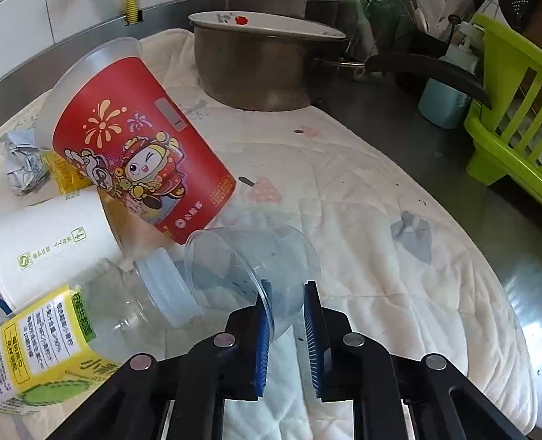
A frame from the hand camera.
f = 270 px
Query: Which is closer to the camera if you compare the spot at (93, 354) and the spot at (304, 143)? Reply in plain English.
Result: Depth-wise, of the spot at (93, 354) and the spot at (304, 143), the nearer is the spot at (93, 354).
Query: What is the distance between the camera and the spot at (286, 169)? Reply in plain English.
Result: Measured from the camera, the spot at (286, 169) is 22.4 centimeters away.
Query: Is the spot at (260, 331) farther from the camera than the spot at (392, 275), or is it the other way around? Reply in plain English.
Result: As for the spot at (260, 331) and the spot at (392, 275), the farther away is the spot at (392, 275).
Query: Say how far the spot at (232, 42) is from the spot at (392, 275). Reply in plain English.
Result: distance from the spot at (232, 42) to the spot at (392, 275) is roughly 24.4 centimeters
